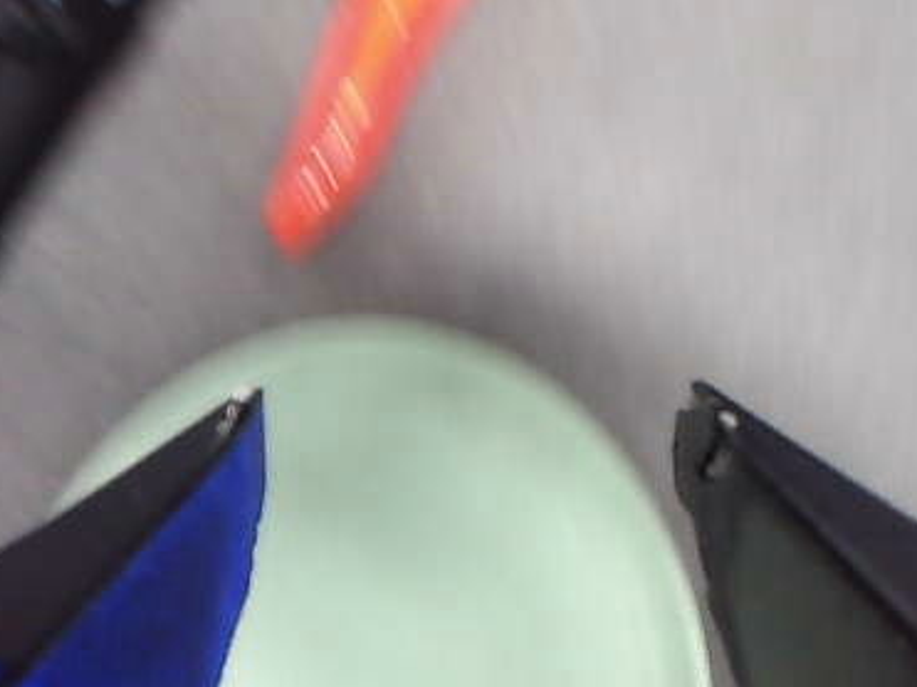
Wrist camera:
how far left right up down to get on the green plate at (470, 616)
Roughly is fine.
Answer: left 0 cm and down 15 cm
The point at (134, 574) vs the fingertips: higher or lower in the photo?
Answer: lower
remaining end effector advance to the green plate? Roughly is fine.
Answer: approximately 14 cm
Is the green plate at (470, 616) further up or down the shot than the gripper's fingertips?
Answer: down
